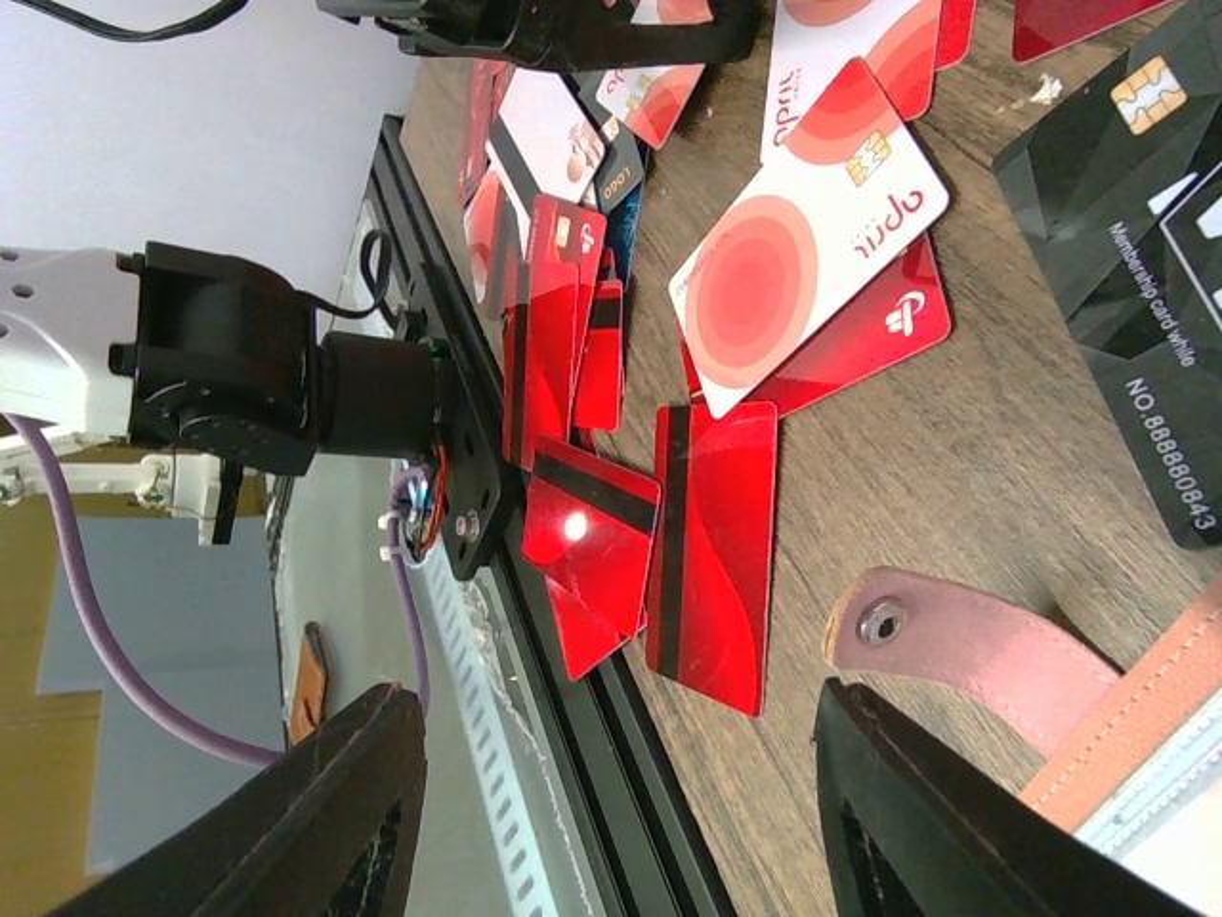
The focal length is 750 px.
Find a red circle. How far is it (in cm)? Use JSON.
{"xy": [757, 266], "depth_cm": 20.8}
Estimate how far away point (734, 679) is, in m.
0.208
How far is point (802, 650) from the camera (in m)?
0.189
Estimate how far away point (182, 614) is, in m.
3.460
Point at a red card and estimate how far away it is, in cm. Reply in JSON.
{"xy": [711, 574], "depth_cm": 21.9}
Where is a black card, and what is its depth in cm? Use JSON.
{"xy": [1117, 163], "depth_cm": 13.3}
